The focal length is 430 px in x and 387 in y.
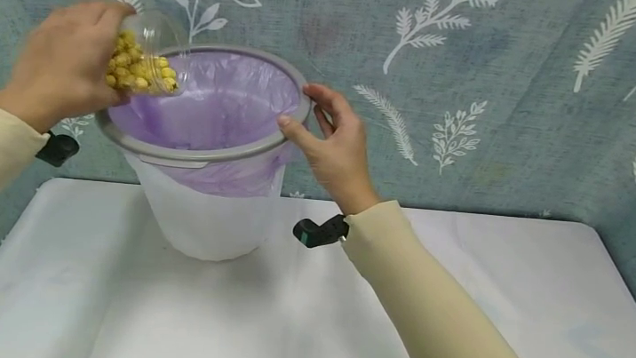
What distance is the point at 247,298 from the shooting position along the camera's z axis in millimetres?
652

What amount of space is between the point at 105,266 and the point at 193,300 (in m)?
0.16

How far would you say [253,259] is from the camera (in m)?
0.69

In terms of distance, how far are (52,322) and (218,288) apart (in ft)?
0.78

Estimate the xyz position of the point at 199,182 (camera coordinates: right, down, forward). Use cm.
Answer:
(-13.1, 0.4, 46.6)

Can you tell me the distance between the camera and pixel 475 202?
0.81m

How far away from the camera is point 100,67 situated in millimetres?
379

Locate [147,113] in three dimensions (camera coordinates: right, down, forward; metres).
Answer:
(-0.240, -0.103, 0.581)

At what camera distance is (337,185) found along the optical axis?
0.45 meters

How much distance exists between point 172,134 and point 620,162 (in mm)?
690

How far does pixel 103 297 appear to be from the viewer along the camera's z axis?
0.61m

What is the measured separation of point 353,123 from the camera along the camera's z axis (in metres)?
0.47

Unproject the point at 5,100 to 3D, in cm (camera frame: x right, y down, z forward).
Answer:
(-25.4, -7.1, 32.2)

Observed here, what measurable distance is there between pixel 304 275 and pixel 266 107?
0.994 ft

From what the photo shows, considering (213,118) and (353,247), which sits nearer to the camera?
(353,247)

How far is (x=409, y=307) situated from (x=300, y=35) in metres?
0.43

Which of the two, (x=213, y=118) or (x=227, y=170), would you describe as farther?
(x=213, y=118)

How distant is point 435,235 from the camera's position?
0.78m

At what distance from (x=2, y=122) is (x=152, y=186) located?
0.22m

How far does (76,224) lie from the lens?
698mm
